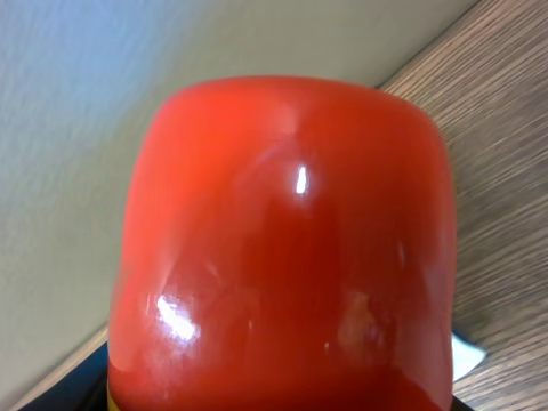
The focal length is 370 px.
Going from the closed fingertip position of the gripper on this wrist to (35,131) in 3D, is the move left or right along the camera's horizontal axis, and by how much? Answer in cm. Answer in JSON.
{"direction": "left", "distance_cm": 10.0}

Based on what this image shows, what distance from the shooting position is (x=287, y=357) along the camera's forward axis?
6.1 cm

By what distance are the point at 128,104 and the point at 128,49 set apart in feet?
0.090

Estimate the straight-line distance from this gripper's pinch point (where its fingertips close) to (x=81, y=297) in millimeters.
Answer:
253

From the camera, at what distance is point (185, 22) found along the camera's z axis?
14.4 centimetres

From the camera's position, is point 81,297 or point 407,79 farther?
point 81,297

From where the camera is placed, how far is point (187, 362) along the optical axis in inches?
2.40

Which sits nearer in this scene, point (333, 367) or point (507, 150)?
point (333, 367)

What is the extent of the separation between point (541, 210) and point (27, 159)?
0.238 m

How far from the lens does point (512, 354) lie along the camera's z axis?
0.168 metres

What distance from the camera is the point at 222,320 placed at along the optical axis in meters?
0.062

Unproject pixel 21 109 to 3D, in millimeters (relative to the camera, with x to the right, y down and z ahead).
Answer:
(-105, -40, 146)

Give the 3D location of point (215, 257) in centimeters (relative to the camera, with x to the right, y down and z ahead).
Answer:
(-1.1, 0.9, 6.5)

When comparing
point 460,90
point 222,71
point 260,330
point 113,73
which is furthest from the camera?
point 460,90

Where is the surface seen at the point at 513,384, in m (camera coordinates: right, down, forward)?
(0.103, 0.077, 0.165)

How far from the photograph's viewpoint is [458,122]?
7.95 inches

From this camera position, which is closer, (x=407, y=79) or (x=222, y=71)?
(x=222, y=71)

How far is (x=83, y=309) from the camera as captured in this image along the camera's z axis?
312 millimetres

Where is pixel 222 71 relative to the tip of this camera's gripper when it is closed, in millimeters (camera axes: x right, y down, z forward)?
(-18, -97, 76)

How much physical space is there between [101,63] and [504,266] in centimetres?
19.8

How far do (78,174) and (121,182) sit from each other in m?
0.024

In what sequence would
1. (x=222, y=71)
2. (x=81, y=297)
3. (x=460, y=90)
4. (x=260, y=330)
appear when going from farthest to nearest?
1. (x=81, y=297)
2. (x=460, y=90)
3. (x=222, y=71)
4. (x=260, y=330)

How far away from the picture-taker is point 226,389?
0.198 feet

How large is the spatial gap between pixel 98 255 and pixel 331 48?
20.1 centimetres

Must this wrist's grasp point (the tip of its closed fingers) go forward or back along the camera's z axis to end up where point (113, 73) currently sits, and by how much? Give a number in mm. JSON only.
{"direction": "forward", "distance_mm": 55}

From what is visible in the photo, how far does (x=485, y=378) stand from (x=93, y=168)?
8.40 inches

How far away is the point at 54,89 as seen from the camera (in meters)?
0.145
